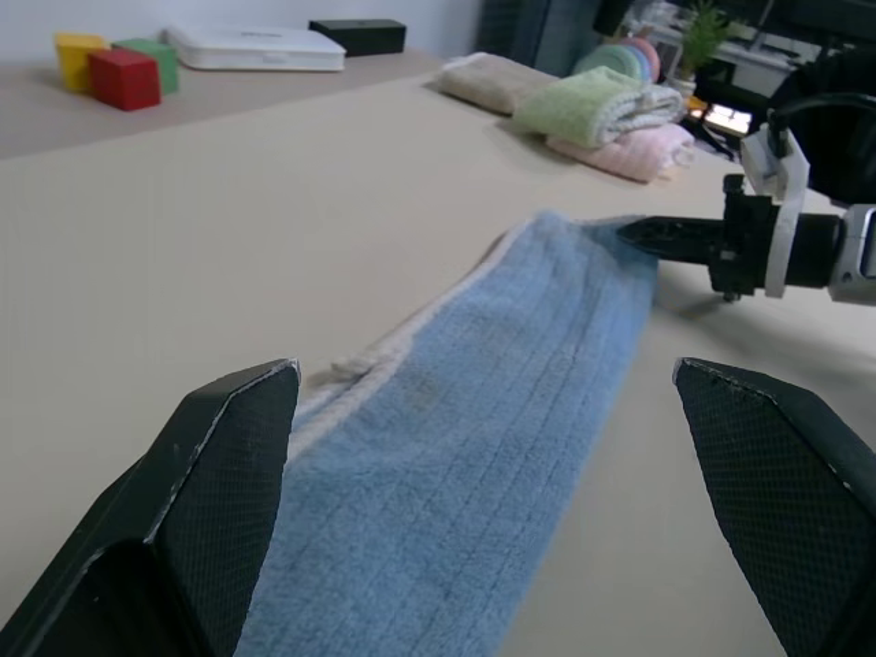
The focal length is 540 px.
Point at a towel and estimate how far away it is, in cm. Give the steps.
Location: (440, 452)
Edges: (317, 391), (565, 504)
Span in the image = sqrt((565 - 317)^2 + (504 - 391)^2) = 273 px
Real span ≈ 11.6 cm
Depth = focal length * real span / span in the image = 540 * 11.6 / 273 = 22.9 cm
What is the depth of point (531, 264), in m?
0.362
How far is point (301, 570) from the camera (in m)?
0.170
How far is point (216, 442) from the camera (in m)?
0.068
